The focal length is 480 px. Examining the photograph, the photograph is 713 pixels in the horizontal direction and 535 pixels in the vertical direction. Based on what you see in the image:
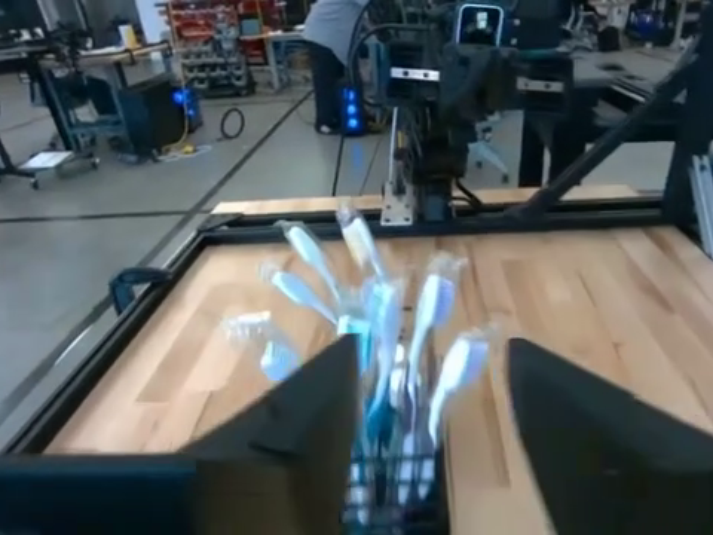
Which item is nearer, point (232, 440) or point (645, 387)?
point (232, 440)

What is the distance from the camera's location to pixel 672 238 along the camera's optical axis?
66.0 cm

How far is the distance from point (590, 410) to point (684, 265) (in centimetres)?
65.8

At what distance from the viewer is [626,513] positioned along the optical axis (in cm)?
5.9

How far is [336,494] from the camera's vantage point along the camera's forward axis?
3.30 inches

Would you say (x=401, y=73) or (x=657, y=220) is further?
(x=657, y=220)

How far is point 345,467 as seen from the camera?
0.09 m

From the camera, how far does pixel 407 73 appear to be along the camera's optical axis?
49.6 centimetres

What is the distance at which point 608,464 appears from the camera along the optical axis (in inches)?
2.47

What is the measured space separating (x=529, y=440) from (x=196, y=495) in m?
0.07

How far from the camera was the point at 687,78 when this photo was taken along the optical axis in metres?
0.57

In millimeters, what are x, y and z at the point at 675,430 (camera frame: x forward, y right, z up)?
(61, 43, -22)

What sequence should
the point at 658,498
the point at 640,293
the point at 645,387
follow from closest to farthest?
the point at 658,498, the point at 645,387, the point at 640,293

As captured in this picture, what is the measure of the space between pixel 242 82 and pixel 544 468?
480.0 cm

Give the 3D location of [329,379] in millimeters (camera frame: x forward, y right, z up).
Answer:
(82, -5, -19)

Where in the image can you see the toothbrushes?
[386,335]

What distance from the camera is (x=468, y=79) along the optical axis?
46.9 centimetres
